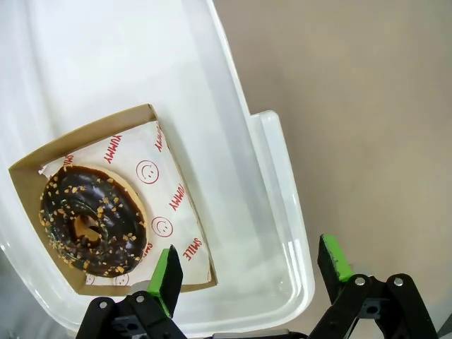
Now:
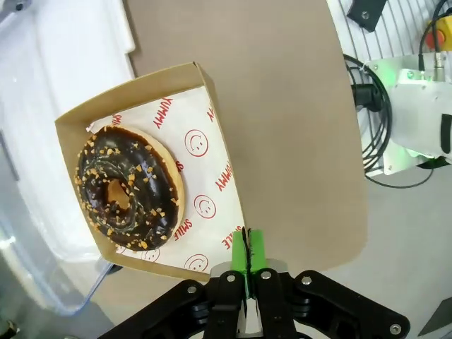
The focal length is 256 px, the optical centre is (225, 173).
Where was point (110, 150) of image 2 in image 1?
moved
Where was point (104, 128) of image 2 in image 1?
moved
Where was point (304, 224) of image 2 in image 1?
[428, 262]
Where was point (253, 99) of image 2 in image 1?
[411, 83]
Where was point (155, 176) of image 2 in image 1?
moved
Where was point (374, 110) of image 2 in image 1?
out of view
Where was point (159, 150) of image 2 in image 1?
moved
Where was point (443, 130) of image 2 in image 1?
out of view
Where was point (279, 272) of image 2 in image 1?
on the gripper
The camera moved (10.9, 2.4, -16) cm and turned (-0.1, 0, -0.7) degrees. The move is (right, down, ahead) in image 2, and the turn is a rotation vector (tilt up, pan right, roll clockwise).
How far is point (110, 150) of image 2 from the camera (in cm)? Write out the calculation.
Same point in image 1: it moved, so can't triangulate
Depth by eye ≈ 14.7 cm
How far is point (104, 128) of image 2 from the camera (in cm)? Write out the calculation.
Same point in image 1: it moved, so can't triangulate
Depth by eye ≈ 15.0 cm
